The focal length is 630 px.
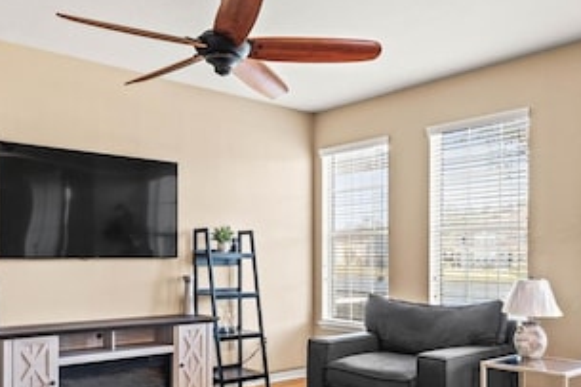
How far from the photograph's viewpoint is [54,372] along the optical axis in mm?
4065

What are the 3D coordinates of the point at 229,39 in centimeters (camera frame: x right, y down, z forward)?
(-28, -70, 298)

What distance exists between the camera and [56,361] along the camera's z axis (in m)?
4.08

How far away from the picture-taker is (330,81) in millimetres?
5441

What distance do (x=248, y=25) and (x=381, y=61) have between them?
2271mm

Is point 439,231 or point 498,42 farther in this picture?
point 439,231

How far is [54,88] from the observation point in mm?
4785

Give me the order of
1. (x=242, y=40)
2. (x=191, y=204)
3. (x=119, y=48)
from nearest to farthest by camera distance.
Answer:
(x=242, y=40) → (x=119, y=48) → (x=191, y=204)

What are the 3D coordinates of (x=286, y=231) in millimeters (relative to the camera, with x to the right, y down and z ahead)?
(-39, 392, 6232)

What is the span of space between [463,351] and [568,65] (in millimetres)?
2174

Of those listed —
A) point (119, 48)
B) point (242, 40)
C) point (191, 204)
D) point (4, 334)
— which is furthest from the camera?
point (191, 204)

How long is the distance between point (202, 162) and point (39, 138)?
1.45m

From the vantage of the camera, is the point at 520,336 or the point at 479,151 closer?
the point at 520,336

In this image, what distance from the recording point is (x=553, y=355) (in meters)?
4.47

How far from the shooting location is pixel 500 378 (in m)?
4.29

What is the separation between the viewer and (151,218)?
204 inches

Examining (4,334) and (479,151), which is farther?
(479,151)

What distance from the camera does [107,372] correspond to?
443 cm

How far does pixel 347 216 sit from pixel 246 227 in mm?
1056

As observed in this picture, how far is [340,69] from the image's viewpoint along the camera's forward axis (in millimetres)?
5119

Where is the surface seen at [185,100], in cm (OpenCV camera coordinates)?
(-92, -80, 556)

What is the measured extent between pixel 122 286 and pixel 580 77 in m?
3.76

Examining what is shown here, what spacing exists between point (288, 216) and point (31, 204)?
256cm
